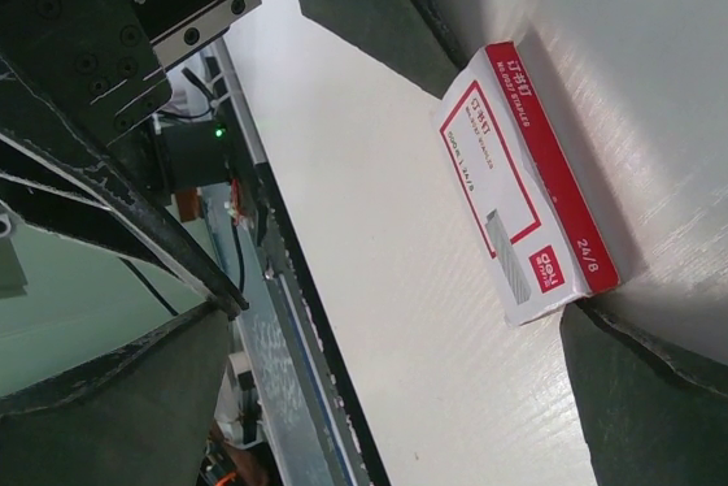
> what length is the red-and-white box
6.7 centimetres.
